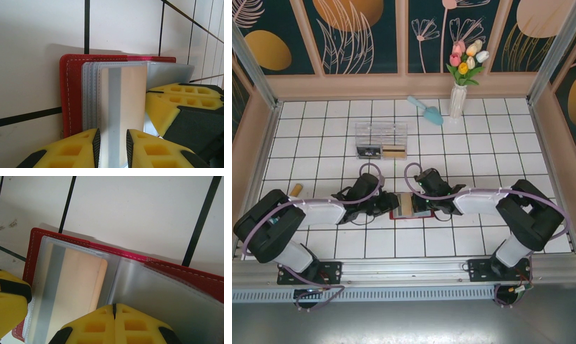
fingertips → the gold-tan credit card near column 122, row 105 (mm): 24
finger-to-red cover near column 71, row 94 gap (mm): 39
